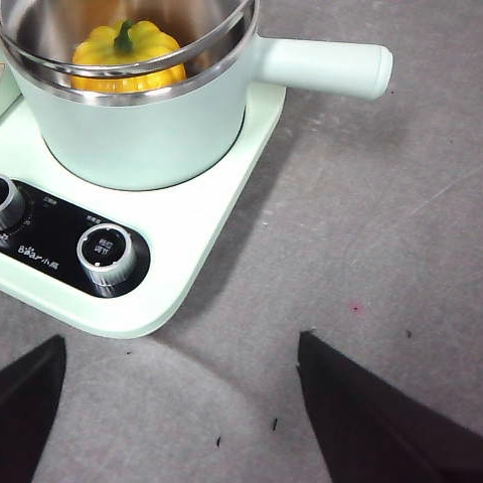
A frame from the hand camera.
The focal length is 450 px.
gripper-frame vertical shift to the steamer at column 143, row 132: Up: 3.6 centimetres.
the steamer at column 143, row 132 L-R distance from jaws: Left: 2.2 centimetres.
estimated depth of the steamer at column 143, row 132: 25.9 centimetres.
